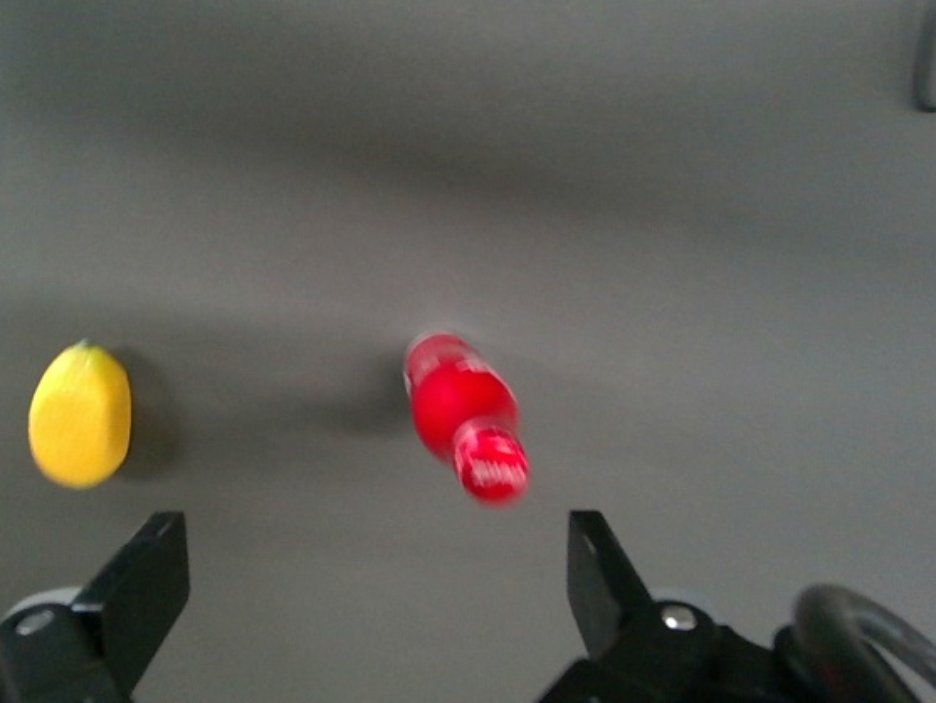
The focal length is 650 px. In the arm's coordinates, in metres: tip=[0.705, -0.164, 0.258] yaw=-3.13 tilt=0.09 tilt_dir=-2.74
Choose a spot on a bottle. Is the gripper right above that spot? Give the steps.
Bottle: at (464, 409)
Where the gripper would land: (362, 344)
Gap right in the picture ≈ 0.044 m
Gap up in the picture ≈ -0.008 m
Picture right, in the arm's axes = (cos(yaw), sin(yaw)) = (cos(-3.13), sin(-3.13)) = (-1.000, -0.012)
Picture up, in the arm's axes = (-sin(yaw), cos(yaw)) = (0.012, -1.000)
Move = gap right × picture right + gap up × picture up = 0.044 × (-1.000, -0.012) + (-0.008) × (0.012, -1.000) = (-0.044, 0.007) m
New position = tip + move = (0.705, -0.164) + (-0.044, 0.007) = (0.661, -0.157) m
Distance to move = √((-0.044)² + 0.007²) = 0.045 m
Lined up (within 0.02 m)? 0.045 ≥ 0.02, so no
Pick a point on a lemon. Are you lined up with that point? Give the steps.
Lemon: at (79, 407)
Where the gripper would land: (362, 344)
Gap right in the picture ≈ -0.160 m
Gap up in the picture ≈ -0.023 m
Picture right, in the arm's axes = (cos(yaw), sin(yaw)) = (cos(-3.13), sin(-3.13)) = (-1.000, -0.012)
Picture up, in the arm's axes = (-sin(yaw), cos(yaw)) = (0.012, -1.000)
Move = gap right × picture right + gap up × picture up = -0.160 × (-1.000, -0.012) + (-0.023) × (0.012, -1.000) = (0.160, 0.025) m
New position = tip + move = (0.705, -0.164) + (0.160, 0.025) = (0.865, -0.139) m
Distance to move = √(0.160² + 0.025²) = 0.162 m
Lined up (within 0.02 m)? 0.162 ≥ 0.02, so no
